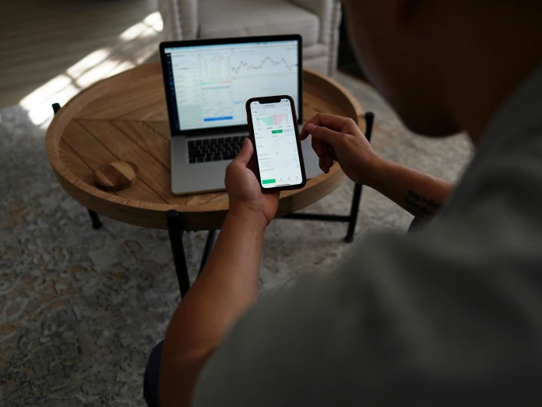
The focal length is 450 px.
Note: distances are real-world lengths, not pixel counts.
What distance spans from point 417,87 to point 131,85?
1.33 m

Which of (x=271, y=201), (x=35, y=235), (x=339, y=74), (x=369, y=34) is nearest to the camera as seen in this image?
(x=369, y=34)

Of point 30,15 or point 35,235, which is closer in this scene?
point 35,235

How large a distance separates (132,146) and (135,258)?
1.41 ft

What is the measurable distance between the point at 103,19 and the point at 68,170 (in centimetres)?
292

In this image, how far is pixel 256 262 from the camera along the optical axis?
583mm

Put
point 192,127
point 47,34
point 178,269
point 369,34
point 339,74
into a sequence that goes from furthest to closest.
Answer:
point 47,34, point 339,74, point 192,127, point 178,269, point 369,34

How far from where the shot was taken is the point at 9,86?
2.56 meters

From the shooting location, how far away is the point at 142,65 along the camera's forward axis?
1612mm

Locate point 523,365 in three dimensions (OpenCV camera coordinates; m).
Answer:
(0.13, 0.08, 0.23)

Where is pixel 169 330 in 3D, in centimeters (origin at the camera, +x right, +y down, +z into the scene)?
(-12, 15, 53)

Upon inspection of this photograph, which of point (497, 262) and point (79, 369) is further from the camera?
point (79, 369)

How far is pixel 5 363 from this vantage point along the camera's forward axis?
1.24 meters

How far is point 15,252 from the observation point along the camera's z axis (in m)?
1.56

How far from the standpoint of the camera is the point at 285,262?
153 centimetres

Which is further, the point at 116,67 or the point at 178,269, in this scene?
the point at 116,67

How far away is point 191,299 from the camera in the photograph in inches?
21.0

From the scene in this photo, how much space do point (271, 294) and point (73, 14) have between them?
4013 mm

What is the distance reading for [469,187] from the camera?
29 centimetres

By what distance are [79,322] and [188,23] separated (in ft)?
4.70

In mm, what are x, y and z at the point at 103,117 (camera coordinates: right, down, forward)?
(-522, -269, 1408)

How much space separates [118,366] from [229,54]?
899 mm

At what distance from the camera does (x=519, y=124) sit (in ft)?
0.91
